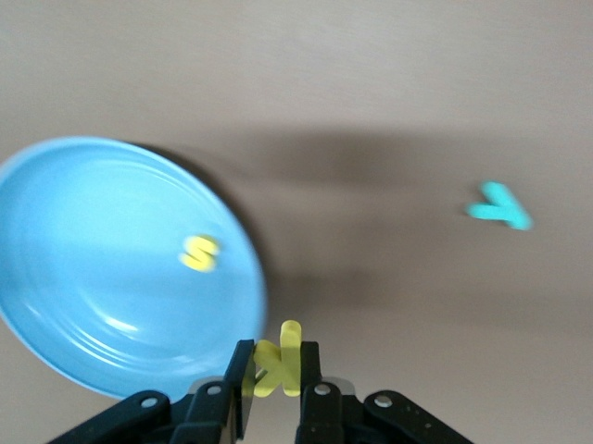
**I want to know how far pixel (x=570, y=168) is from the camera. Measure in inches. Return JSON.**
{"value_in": 8.1}

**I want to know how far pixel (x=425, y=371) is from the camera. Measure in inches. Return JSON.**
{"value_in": 10.4}

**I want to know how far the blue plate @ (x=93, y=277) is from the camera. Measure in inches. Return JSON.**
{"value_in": 10.2}

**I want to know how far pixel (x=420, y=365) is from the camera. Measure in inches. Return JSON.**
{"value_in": 10.4}

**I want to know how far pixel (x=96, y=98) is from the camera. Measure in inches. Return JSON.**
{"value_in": 8.8}

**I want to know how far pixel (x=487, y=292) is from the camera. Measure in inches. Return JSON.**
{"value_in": 9.4}

